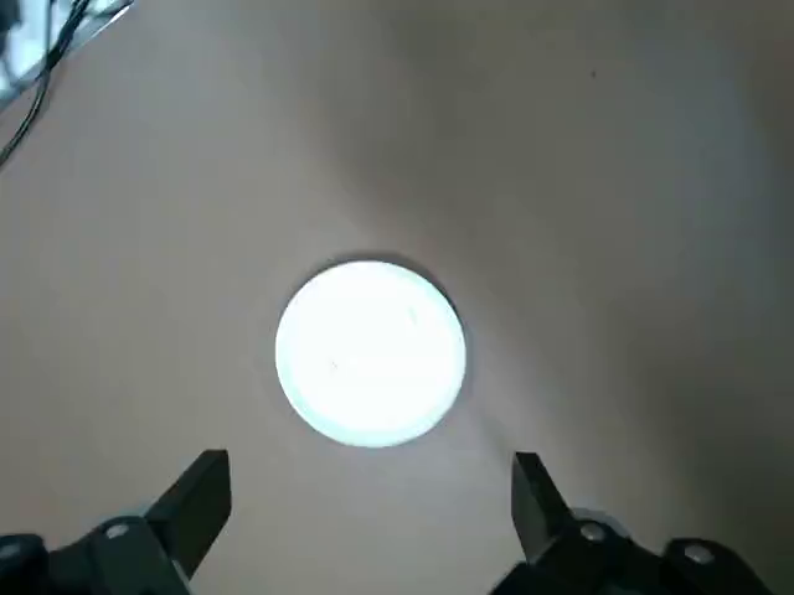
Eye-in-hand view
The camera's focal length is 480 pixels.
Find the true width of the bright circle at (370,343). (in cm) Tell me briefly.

Around 19 cm, I'd say.

